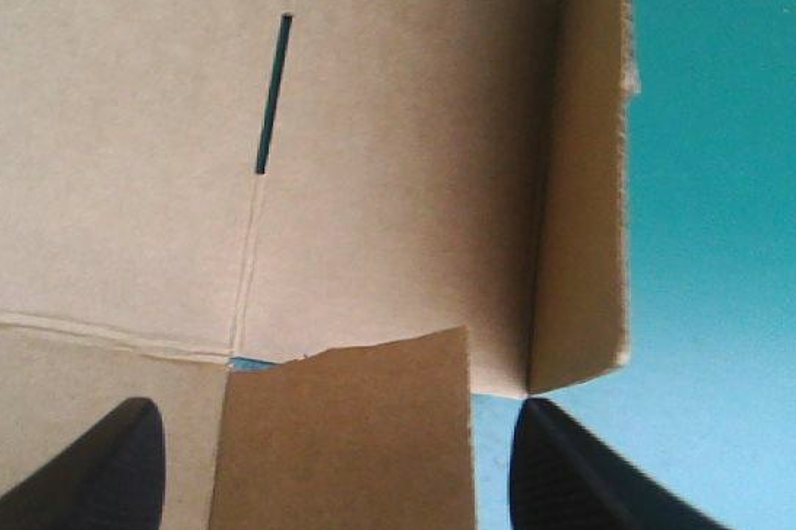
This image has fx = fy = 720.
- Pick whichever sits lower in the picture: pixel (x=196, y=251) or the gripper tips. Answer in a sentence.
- In the picture, the gripper tips appear lower than pixel (x=196, y=251).
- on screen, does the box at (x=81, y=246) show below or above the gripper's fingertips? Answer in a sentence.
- In the shot, the box at (x=81, y=246) is above the gripper's fingertips.
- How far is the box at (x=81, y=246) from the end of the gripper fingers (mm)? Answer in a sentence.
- The distance from the fingertips to the box at (x=81, y=246) is 131mm.
